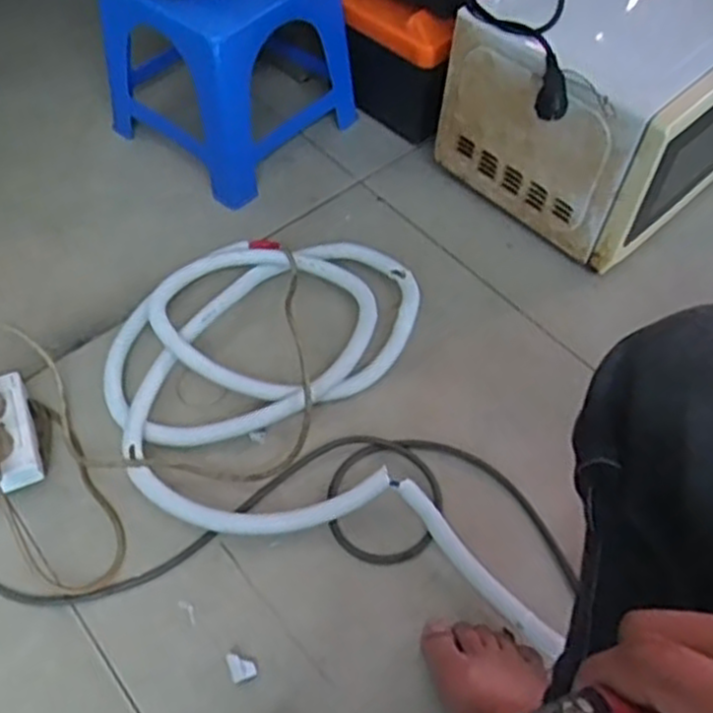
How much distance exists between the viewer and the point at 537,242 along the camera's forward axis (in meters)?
1.02

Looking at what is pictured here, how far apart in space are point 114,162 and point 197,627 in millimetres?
695

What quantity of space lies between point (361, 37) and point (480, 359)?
0.52 m

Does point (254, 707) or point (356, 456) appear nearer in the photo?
point (254, 707)

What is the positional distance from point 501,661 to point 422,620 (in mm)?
81

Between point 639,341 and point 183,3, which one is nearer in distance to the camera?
point 639,341

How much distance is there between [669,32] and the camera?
3.817ft

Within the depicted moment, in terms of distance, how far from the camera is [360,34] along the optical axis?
1083 millimetres

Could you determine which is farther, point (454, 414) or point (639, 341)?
point (454, 414)

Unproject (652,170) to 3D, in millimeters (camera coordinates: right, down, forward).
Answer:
(328, -207, 849)

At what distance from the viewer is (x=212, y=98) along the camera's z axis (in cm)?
96.6

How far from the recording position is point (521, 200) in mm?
1008

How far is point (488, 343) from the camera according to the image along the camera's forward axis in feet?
2.99

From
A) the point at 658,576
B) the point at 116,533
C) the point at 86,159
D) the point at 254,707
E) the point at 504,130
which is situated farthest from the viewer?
the point at 86,159

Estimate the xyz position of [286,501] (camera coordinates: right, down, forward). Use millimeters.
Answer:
(-73, 148, 805)

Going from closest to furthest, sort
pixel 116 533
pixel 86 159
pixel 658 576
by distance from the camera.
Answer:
1. pixel 658 576
2. pixel 116 533
3. pixel 86 159

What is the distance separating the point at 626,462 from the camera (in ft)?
1.53

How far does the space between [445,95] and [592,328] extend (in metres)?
0.36

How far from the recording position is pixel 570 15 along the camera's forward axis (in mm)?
1278

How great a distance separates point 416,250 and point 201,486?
0.40 m

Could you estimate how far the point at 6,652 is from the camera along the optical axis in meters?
0.73

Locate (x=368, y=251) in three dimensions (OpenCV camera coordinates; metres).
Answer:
(0.015, -0.135, 0.977)

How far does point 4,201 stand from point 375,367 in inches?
23.46
